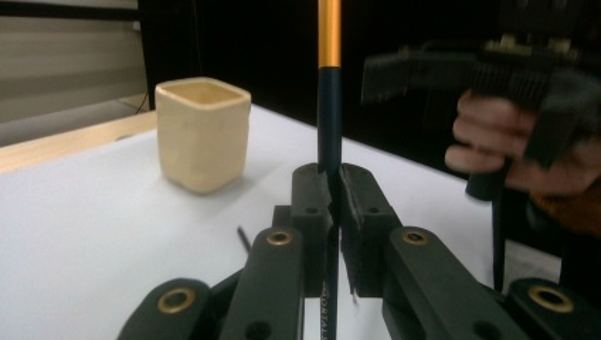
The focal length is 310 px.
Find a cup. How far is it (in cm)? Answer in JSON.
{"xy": [203, 106], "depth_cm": 30.2}
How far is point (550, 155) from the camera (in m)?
0.12
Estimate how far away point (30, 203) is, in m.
0.30
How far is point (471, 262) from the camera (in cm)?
34.0
